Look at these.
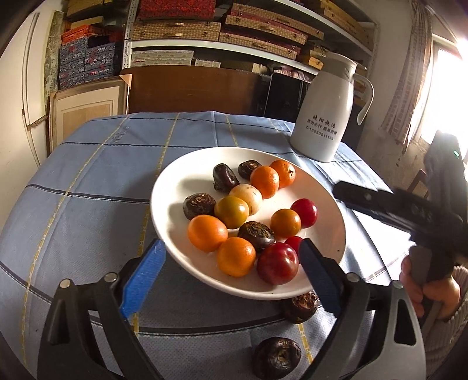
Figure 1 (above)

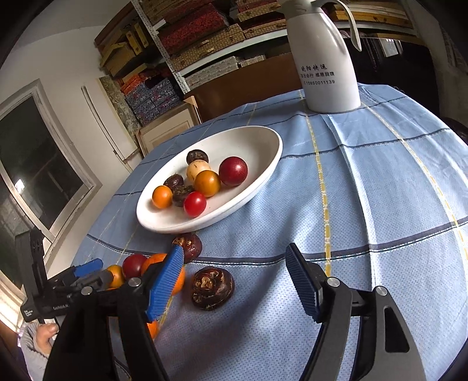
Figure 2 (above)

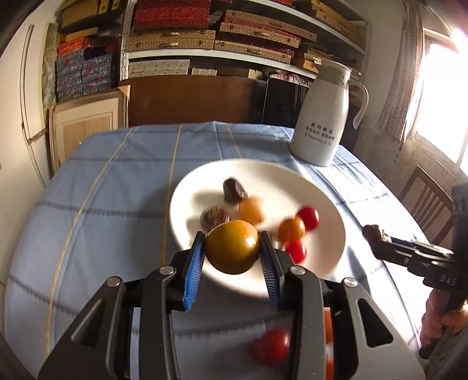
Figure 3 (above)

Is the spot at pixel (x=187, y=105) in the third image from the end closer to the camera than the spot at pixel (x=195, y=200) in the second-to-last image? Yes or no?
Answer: No
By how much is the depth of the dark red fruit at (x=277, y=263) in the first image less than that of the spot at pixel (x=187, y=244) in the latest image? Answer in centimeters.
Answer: 3.9
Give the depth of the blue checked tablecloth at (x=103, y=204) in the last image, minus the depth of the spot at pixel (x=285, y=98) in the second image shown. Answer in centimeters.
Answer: -25.7
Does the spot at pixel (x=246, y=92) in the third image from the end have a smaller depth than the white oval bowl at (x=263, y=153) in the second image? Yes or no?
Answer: No
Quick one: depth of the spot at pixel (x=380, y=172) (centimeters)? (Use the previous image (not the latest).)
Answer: 16.3
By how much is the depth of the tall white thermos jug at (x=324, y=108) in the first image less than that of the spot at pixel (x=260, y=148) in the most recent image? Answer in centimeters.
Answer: 11.9
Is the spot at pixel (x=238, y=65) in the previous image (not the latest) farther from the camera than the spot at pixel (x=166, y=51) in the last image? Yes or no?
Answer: Yes
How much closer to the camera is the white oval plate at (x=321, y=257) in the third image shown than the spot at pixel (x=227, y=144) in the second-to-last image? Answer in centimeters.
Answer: 14.6
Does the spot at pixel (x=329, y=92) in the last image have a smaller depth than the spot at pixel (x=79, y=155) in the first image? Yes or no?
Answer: No
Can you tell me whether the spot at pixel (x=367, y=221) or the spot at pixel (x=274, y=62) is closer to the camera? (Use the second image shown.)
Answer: spot at pixel (x=367, y=221)
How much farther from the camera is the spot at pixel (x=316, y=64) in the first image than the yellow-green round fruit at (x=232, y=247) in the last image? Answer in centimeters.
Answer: 80.9
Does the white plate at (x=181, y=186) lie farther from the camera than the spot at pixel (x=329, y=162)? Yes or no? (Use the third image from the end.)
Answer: No
